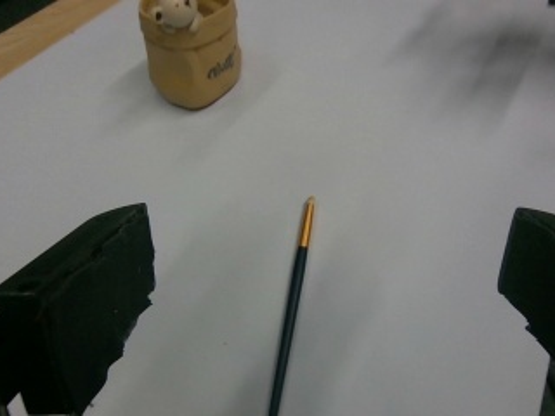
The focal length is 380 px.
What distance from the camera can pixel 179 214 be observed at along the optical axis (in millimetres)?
278

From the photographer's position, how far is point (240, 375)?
21.8cm

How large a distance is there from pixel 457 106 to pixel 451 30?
0.409 ft

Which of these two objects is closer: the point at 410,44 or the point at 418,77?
the point at 418,77

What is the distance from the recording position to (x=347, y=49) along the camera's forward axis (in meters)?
0.386

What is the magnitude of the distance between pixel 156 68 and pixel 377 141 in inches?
7.65

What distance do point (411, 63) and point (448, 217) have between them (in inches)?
7.21

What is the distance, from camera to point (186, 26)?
0.893 ft

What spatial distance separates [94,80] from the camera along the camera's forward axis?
35.8cm

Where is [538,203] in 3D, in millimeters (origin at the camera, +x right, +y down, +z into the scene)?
(203, -3, 284)

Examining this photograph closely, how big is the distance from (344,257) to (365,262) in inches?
0.57

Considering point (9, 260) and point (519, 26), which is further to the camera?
point (519, 26)

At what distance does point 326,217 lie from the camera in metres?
0.277

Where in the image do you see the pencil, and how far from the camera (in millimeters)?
[293, 300], 239 millimeters

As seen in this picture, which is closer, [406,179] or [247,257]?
[247,257]

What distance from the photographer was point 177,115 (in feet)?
1.093

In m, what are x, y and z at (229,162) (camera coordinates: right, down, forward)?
(-0.038, -0.037, 0.305)

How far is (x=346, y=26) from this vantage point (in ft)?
1.337
